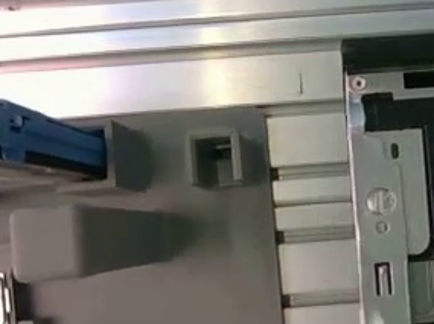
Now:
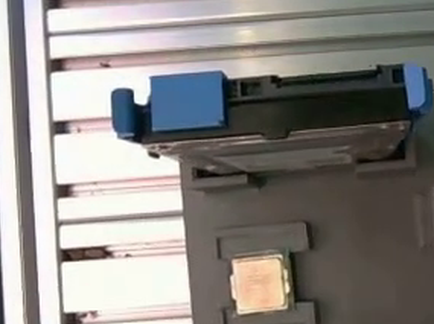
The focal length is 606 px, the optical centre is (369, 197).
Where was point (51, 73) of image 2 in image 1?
out of view
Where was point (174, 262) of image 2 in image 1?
out of view
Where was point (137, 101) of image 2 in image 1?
out of view
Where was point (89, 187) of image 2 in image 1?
out of view
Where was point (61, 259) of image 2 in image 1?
out of view
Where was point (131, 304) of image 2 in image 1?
out of view
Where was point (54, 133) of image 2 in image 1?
out of view
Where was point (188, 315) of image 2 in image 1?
out of view
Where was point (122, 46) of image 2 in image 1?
out of view
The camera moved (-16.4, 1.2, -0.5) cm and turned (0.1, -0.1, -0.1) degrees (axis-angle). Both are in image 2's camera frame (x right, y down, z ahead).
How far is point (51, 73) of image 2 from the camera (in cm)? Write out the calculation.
In image 1: out of view, so can't triangulate
Depth by eye ≈ 38.1 cm
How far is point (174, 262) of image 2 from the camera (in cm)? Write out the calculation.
In image 1: out of view, so can't triangulate
Depth by eye ≈ 37.4 cm
